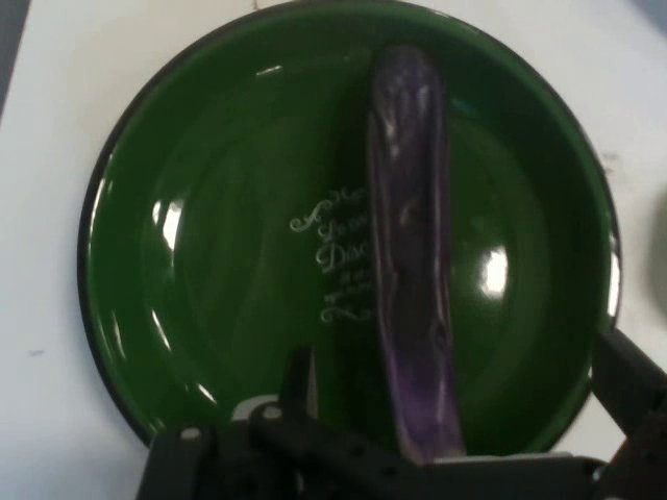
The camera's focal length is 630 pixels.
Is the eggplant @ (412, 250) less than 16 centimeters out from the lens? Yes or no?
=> no
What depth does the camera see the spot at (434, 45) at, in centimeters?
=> The spot at (434, 45) sits about 28.0 centimeters away.
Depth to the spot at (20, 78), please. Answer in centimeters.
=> I'd estimate 29.4 centimeters.
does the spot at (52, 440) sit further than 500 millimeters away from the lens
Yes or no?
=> no
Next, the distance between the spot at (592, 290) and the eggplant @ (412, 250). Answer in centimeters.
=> Around 7.8 centimeters.
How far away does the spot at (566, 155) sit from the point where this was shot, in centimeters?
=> Estimated at 26.9 centimeters.
